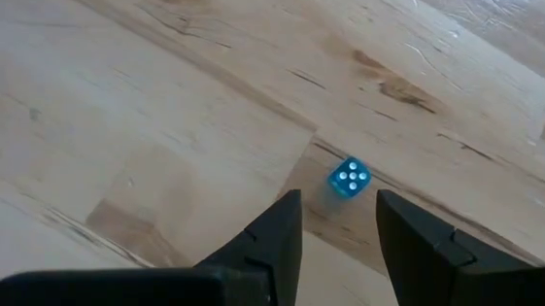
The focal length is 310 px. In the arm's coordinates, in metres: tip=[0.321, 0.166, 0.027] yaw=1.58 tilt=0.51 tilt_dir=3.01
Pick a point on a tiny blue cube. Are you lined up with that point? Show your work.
Tiny blue cube: pixel (351, 176)
Going straight down, the gripper lands at: (332, 196)
Error right in the picture ≈ 0.006 m
Error up in the picture ≈ 0.009 m
Picture right, in the arm's axes = (cos(yaw), sin(yaw)) = (cos(1.58), sin(1.58)) = (-0.009, 1.000)
Picture up, in the arm's axes = (-sin(yaw), cos(yaw)) = (-1.000, -0.009)
Move = error right × picture right + error up × picture up = 0.006 × (-0.009, 1.000) + 0.009 × (-1.000, -0.009) = (-0.009, 0.006) m
Goal = tip + move = (0.321, 0.166) + (-0.009, 0.006) = (0.312, 0.172) m
Distance to move = √((-0.009)² + 0.006²) = 0.011 m
Lined up (within 0.02 m)? 0.011 < 0.02, so yes
